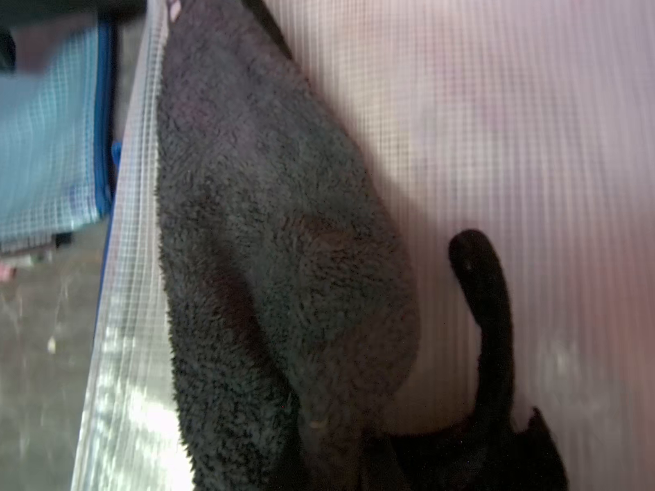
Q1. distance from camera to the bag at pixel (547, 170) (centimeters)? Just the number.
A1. 9.2

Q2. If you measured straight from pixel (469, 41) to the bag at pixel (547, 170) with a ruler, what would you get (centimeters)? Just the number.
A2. 5.4

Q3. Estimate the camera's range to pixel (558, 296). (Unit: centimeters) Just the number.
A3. 8.8

